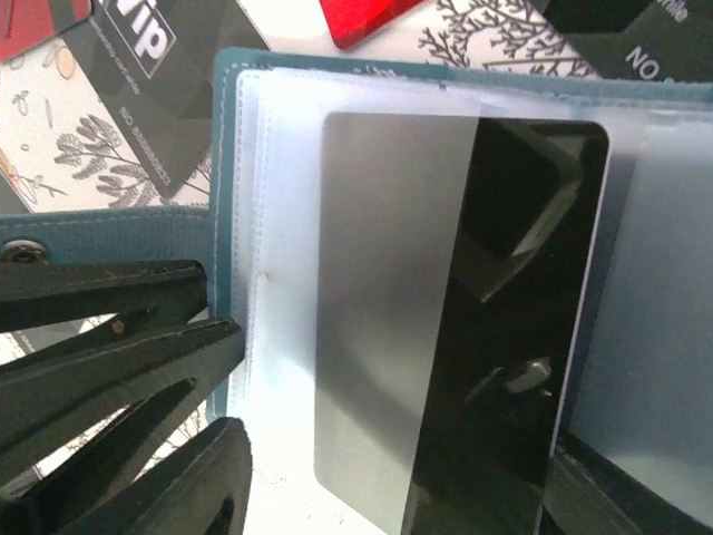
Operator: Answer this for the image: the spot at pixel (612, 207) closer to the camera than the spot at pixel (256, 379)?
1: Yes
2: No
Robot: 1
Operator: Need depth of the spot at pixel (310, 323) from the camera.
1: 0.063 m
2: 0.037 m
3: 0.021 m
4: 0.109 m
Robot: 4
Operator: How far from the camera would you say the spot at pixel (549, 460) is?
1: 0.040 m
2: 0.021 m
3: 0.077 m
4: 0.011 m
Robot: 3
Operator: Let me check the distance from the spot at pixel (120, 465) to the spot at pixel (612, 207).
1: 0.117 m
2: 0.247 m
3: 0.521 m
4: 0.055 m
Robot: 1
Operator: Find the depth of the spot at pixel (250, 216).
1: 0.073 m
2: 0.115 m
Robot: 2
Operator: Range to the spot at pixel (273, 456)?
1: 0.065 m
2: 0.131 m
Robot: 2
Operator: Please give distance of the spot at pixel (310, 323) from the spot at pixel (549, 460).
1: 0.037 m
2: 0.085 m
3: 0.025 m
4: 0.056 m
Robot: 4
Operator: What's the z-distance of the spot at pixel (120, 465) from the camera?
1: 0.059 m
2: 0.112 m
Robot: 2
